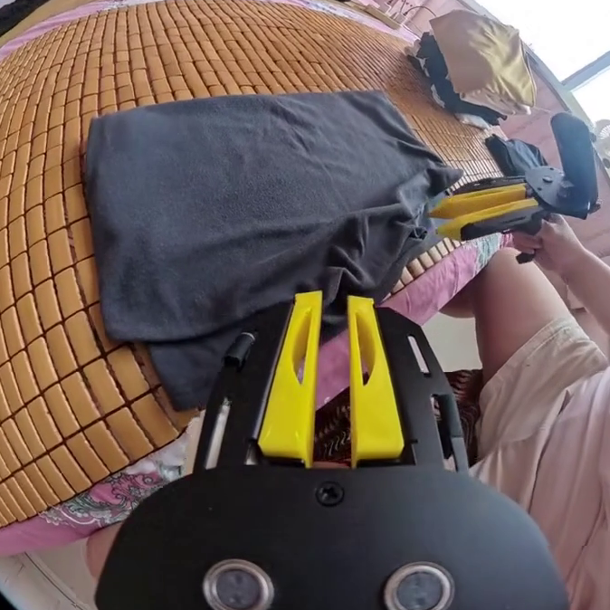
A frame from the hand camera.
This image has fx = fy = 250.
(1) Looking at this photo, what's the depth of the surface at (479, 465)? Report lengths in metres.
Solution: 0.322 metres or so.
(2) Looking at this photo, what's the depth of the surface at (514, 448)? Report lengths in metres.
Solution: 0.287 metres or so.
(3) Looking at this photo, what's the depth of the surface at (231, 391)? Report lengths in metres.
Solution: 0.078 metres or so.
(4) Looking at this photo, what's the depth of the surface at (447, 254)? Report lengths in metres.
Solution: 0.449 metres or so.
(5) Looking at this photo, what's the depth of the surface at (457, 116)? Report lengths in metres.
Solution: 0.696 metres or so.
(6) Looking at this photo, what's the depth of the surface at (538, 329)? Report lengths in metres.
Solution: 0.390 metres or so.
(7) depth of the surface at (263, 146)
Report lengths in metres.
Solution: Roughly 0.347 metres.
